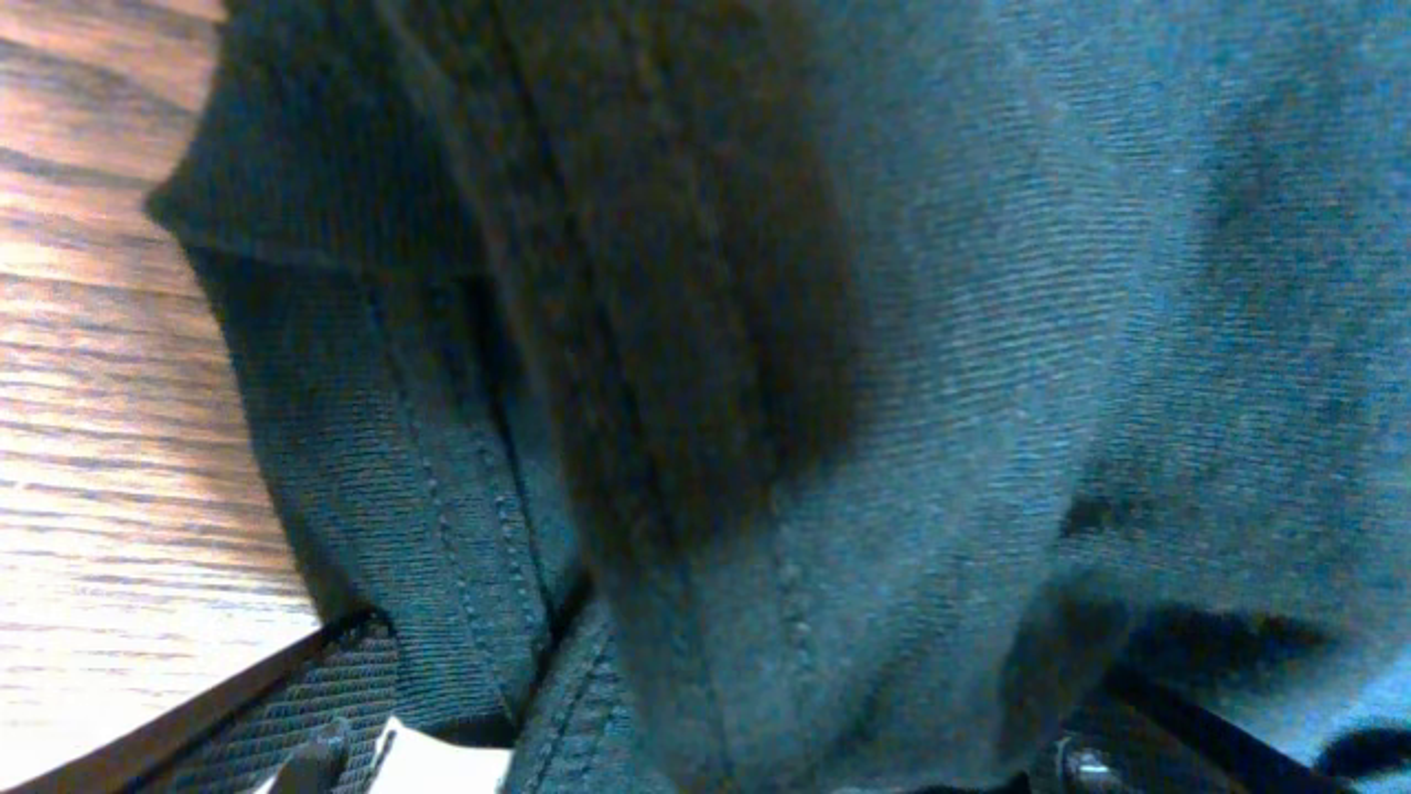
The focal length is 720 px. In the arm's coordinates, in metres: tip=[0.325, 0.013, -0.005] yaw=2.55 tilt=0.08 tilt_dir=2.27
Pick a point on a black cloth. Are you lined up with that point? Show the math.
Black cloth: at (849, 318)
Where the gripper would land: (700, 652)
Error right in the picture: about 0.012 m
Error up in the picture: about 0.052 m
Picture right, in the arm's axes = (cos(yaw), sin(yaw)) = (cos(2.55), sin(2.55)) = (-0.830, 0.558)
Picture up, in the arm's axes = (-sin(yaw), cos(yaw)) = (-0.558, -0.830)
Move = error right * picture right + error up * picture up = 0.012 * (-0.830, 0.558) + 0.052 * (-0.558, -0.830) = (-0.039, -0.036) m
Goal = tip + move = (0.325, 0.013) + (-0.039, -0.036) = (0.286, -0.023) m
Length of the move = sqrt((-0.039)^2 + (-0.036)^2) = 0.053 m
Lined up (within 0.02 m)? 0.053 >= 0.02, so no
